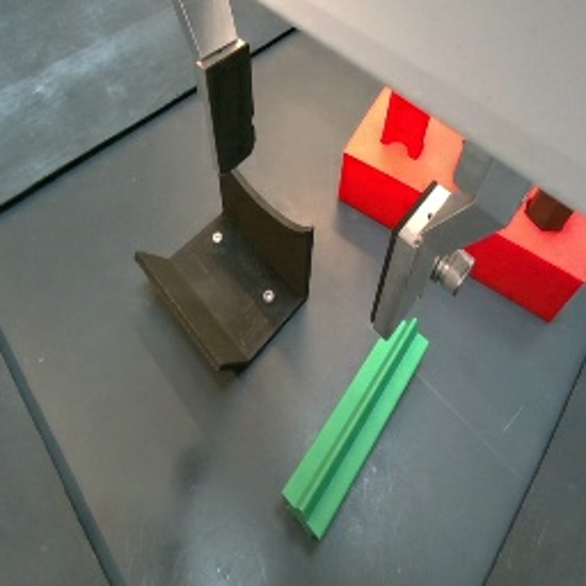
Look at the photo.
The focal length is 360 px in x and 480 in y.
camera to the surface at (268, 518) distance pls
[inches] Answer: Roughly 10.2 inches from the viewpoint.
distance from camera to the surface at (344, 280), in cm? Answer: Approximately 35.4 centimeters.
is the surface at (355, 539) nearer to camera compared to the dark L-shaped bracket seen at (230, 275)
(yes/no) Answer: Yes.
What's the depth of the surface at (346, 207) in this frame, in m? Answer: 0.399 meters, roughly.
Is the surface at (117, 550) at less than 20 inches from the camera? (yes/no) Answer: Yes.
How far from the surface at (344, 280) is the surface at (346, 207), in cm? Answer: It's about 7.7 centimeters.
